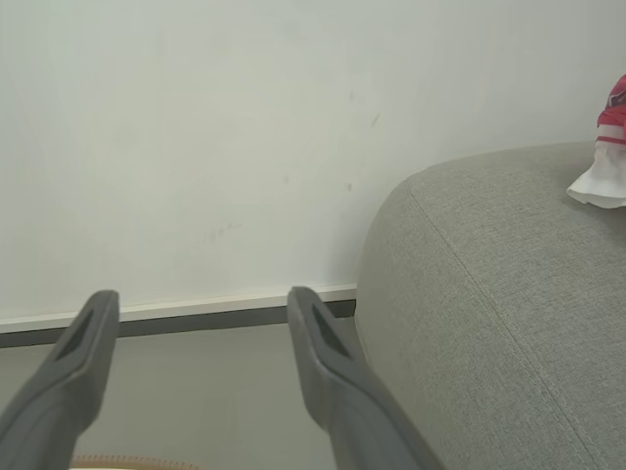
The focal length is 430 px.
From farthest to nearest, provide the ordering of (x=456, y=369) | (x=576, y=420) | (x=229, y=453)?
(x=229, y=453)
(x=456, y=369)
(x=576, y=420)

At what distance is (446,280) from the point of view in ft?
1.277

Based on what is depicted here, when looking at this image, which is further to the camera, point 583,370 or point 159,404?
point 159,404

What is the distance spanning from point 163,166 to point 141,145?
4.1cm

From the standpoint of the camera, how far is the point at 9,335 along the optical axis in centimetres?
68.5

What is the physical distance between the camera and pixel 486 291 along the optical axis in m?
0.356

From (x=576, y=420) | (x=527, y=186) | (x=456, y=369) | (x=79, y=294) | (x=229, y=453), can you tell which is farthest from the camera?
(x=79, y=294)

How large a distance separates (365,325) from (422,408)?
195 millimetres

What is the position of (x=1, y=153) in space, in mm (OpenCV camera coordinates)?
(-432, -121, 535)

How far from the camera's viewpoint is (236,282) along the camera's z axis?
702 mm

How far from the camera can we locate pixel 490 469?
0.282 meters

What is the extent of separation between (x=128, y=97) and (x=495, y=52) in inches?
17.97

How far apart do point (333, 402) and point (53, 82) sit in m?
0.589

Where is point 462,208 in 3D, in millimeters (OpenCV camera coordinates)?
(136, -23, 439)

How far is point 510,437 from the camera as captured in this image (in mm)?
279

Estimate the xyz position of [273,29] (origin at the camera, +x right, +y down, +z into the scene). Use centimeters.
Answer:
(-4.8, -24.2, 53.6)

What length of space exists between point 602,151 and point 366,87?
10.94 inches

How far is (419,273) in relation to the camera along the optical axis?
0.425 m

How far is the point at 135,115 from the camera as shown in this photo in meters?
0.548

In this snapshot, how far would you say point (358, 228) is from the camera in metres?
0.687

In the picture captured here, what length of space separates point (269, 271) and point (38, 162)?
386 millimetres

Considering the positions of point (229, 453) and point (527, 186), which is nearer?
point (527, 186)
